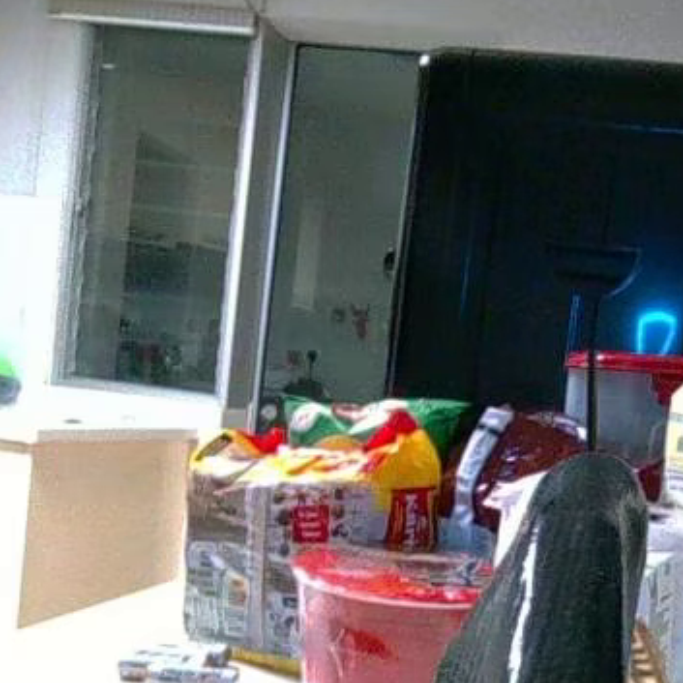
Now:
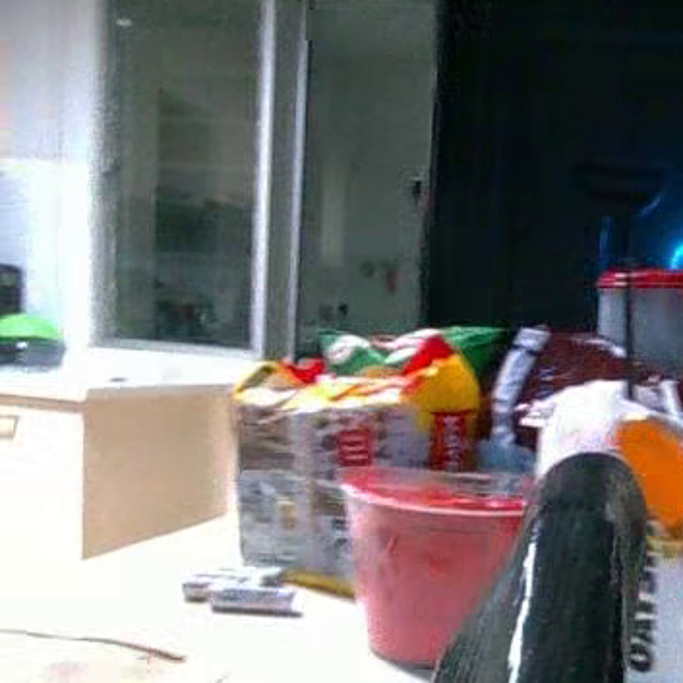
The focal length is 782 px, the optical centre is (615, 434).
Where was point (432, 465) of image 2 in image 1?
[390, 544]
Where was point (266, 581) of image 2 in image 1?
[209, 660]
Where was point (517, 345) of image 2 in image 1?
[481, 424]
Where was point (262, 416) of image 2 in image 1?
[217, 487]
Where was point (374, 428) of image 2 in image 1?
[331, 505]
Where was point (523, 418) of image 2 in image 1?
[484, 499]
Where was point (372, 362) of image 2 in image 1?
[334, 432]
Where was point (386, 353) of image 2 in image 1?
[349, 423]
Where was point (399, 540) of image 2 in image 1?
[349, 629]
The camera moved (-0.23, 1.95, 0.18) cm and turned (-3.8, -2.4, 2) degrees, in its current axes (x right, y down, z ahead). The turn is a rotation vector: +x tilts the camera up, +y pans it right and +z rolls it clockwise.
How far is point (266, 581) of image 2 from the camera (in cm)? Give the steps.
In image 1: (209, 660)
Lens distortion: small
Corrected for the turn = (209, 660) rotated by (3.8, 2.4, -2) degrees = (263, 614)
Shift in y = 614 − 581 = 33 px
Pixels from centre = 614 − 434 = 180 px
Depth = (focal length × move down − pixels from centre × move ahead) ÷ shift = (782 × 1.95 − 180 × 0.18) ÷ 33 = (1524.9 − 32.4) ÷ 33 = 1492.5 ÷ 33 = 45.2 cm
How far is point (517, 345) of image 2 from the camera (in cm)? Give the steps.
In image 1: (481, 424)
Lens distortion: small
Corrected for the turn = (481, 424) rotated by (3.8, 2.4, -2) degrees = (513, 376)
Shift in y = 376 − 345 = 31 px
Pixels from centre = 376 − 434 = -58 px
Depth = (focal length × move down − pixels from centre × move ahead) ÷ shift = (782 × 1.95 − (-58) × 0.18) ÷ 31 = (1524.9 − (-10.44)) ÷ 31 = 1535.34 ÷ 31 = 49.5 cm
